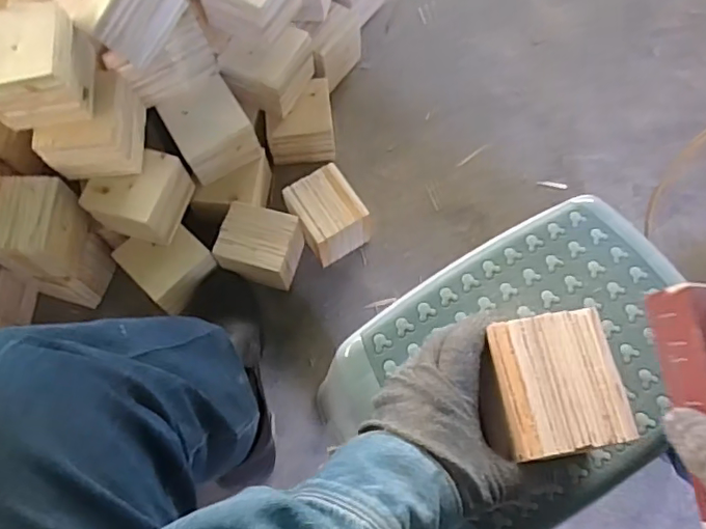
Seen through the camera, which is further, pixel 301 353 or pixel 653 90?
pixel 653 90

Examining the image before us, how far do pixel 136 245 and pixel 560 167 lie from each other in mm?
629

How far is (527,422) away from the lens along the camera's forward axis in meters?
0.386

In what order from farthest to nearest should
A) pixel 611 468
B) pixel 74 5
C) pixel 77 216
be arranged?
pixel 77 216 → pixel 74 5 → pixel 611 468

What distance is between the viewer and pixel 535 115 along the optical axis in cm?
94.2

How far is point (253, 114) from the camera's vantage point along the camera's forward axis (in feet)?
2.863

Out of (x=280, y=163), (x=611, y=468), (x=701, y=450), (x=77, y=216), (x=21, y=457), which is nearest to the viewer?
(x=21, y=457)

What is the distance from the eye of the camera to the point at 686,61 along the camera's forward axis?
94.2cm

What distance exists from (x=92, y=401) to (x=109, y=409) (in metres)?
0.015

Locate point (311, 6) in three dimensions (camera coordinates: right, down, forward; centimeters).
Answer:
(-6.0, -37.5, 85.6)

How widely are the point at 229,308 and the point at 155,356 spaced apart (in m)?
0.284

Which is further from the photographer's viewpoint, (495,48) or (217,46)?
(495,48)

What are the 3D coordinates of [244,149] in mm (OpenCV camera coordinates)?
(-147, -156, 801)

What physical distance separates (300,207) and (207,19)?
29.8cm

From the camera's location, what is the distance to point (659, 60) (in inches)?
37.31

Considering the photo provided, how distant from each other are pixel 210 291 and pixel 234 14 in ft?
1.214

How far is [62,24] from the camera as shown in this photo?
64.2cm

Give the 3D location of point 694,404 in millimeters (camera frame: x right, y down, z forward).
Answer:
(204, 83, 352)

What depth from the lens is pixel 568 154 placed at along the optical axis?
2.956 ft

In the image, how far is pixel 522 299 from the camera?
1.690ft

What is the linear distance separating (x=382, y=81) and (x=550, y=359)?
684 mm

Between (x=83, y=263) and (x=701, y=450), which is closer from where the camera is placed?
(x=701, y=450)

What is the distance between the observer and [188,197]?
0.802 m
